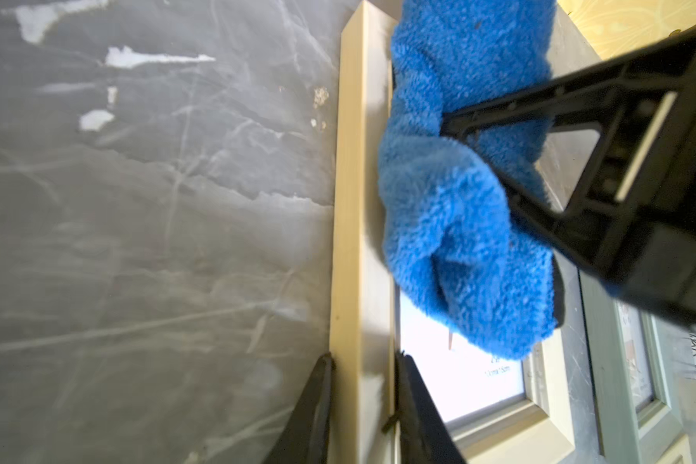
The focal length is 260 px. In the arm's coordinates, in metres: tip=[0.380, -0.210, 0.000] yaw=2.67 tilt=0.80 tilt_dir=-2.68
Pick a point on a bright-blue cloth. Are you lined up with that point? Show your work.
Bright-blue cloth: pixel (447, 208)
Where the gripper would land if it went straight down: (356, 372)
Error right in the picture ≈ 0.009 m
Error up in the picture ≈ 0.051 m
Picture right, in the arm's axes = (cos(yaw), sin(yaw)) = (cos(2.67), sin(2.67)) = (-0.891, 0.454)
Picture up, in the arm's axes = (-sin(yaw), cos(yaw)) = (-0.454, -0.891)
Move = error right * picture right + error up * picture up = 0.009 * (-0.891, 0.454) + 0.051 * (-0.454, -0.891) = (-0.031, -0.041) m
New position = tip + move = (0.380, -0.210) + (-0.031, -0.041) = (0.349, -0.251) m
Distance to move = sqrt((-0.031)^2 + (-0.041)^2) = 0.051 m
Lined up (within 0.02 m)? 0.051 >= 0.02, so no
